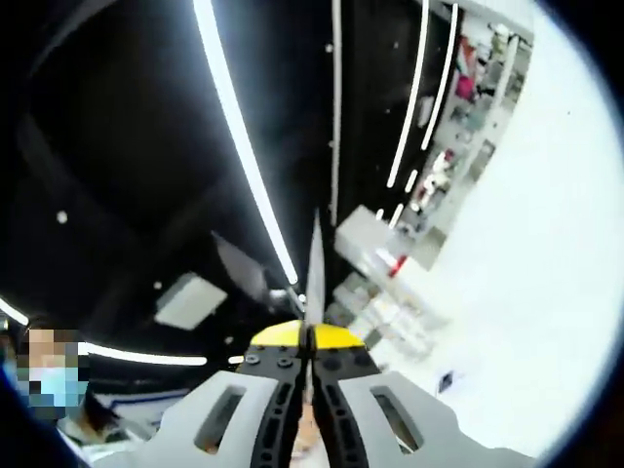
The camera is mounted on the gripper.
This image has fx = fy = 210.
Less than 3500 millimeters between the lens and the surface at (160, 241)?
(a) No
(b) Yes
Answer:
b
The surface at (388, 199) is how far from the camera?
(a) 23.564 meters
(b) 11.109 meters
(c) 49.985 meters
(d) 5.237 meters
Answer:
d
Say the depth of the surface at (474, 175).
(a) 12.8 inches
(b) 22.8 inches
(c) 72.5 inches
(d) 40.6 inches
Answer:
c
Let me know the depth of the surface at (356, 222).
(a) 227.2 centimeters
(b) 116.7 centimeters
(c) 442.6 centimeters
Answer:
c
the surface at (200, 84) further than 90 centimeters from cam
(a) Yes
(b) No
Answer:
a
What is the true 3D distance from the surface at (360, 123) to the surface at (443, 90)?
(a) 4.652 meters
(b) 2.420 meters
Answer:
b
